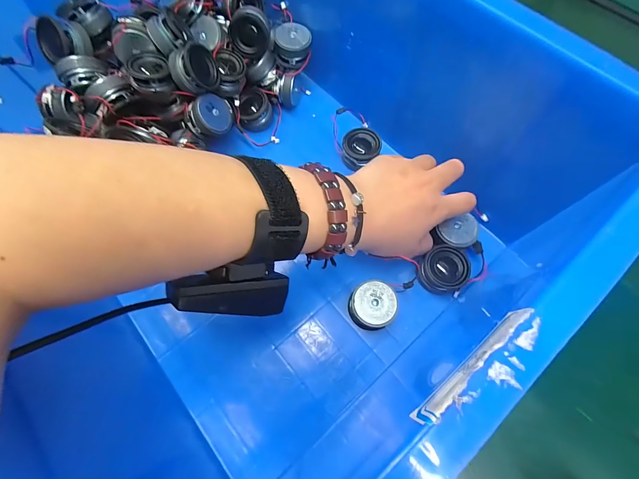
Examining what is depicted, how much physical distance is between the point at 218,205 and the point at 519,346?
139 mm

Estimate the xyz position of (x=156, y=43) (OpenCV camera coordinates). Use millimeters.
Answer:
(-148, -178, 289)

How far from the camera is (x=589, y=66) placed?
0.580 feet

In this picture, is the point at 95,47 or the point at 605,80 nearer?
the point at 605,80

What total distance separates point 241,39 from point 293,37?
53 mm

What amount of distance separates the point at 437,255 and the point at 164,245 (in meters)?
0.223

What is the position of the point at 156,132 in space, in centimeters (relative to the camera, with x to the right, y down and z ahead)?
(-15.0, -9.9, 29.4)

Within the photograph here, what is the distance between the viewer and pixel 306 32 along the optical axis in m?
0.334

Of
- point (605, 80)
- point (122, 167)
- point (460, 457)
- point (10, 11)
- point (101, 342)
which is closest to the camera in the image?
point (460, 457)

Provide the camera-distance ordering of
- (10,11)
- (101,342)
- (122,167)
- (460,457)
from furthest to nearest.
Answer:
1. (10,11)
2. (101,342)
3. (122,167)
4. (460,457)

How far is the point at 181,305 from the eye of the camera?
176 millimetres

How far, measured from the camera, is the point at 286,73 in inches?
13.60

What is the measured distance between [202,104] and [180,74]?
3.0cm

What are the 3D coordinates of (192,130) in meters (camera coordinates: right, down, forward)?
(-0.126, -0.108, 0.316)

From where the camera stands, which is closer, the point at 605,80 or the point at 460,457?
the point at 460,457

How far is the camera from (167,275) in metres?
0.145

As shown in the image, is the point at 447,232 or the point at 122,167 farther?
the point at 447,232

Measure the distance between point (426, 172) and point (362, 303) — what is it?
0.389 feet

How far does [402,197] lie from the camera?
235mm

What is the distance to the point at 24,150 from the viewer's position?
11.1 cm

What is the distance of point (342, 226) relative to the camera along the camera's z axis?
194 mm

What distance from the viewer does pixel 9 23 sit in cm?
28.3

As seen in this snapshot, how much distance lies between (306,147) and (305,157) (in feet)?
0.042
